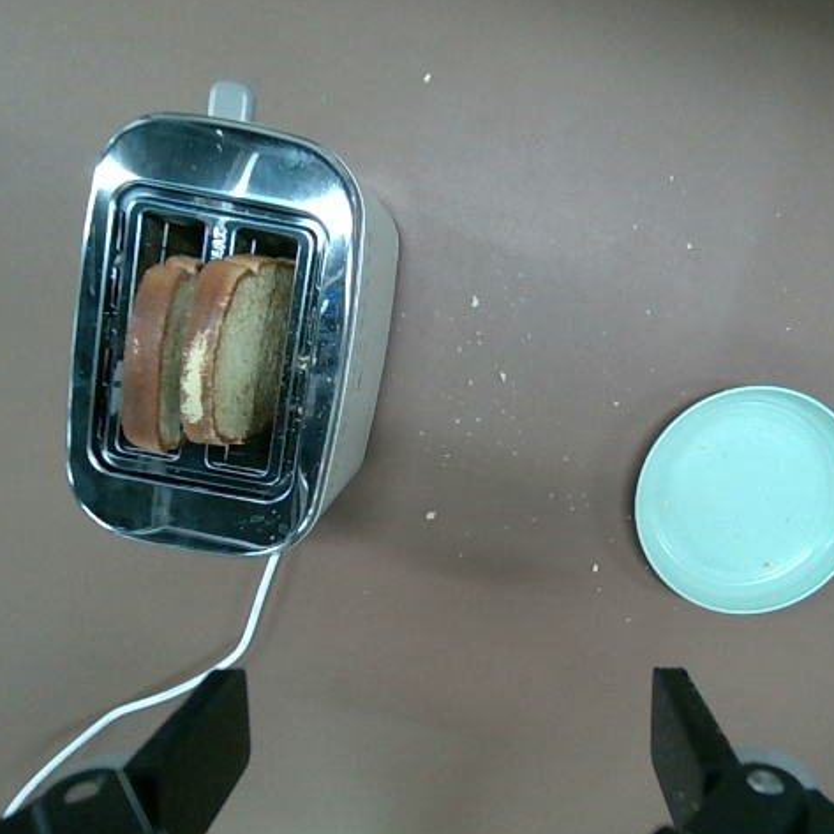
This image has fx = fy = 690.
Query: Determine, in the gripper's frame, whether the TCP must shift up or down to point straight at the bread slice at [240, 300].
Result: up
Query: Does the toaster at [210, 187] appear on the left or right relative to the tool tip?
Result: left
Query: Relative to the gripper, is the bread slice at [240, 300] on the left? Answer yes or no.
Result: yes
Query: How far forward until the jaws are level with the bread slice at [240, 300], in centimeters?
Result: 20.1 centimeters
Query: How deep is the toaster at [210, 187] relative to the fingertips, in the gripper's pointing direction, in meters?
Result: 0.221 meters
